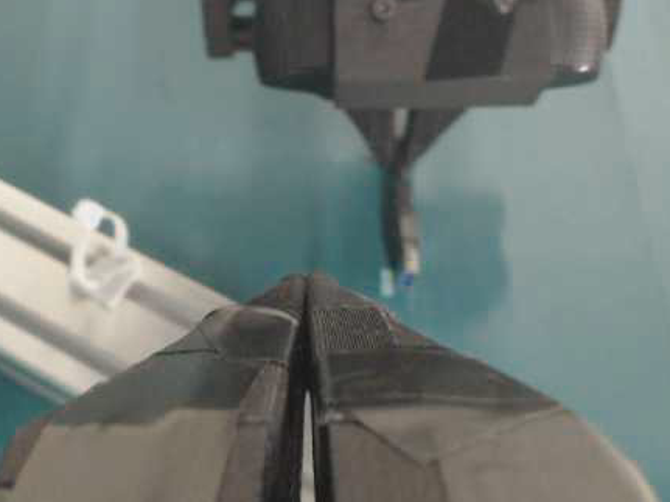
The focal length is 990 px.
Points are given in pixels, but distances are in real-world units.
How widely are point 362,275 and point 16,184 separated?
151 mm

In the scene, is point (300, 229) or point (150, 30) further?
point (150, 30)

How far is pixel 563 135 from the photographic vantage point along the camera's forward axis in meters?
0.445

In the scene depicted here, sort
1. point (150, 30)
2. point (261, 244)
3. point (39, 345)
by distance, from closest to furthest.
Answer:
point (39, 345) < point (261, 244) < point (150, 30)

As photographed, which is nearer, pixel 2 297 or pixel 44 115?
pixel 2 297

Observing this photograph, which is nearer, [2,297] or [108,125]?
[2,297]

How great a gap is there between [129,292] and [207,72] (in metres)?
0.136

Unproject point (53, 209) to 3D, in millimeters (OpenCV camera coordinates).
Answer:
(-117, -17, 411)

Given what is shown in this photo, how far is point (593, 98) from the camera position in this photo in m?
0.457

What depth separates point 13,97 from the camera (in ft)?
1.445

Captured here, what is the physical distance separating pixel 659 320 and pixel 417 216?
106mm

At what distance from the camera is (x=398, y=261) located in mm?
403

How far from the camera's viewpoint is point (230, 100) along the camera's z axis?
0.446 m

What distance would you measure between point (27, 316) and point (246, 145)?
12.6 cm

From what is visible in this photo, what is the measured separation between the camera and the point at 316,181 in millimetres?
425

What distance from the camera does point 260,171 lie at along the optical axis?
0.426m

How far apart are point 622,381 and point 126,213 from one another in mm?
209

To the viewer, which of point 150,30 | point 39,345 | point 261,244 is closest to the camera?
point 39,345

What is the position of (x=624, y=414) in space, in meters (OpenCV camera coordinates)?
(0.109, 0.061, 0.373)

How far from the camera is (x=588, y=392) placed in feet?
1.238

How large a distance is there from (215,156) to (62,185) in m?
0.065

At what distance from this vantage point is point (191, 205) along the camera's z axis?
0.414 m

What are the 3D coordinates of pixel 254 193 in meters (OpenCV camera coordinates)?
(-0.034, -0.024, 0.419)
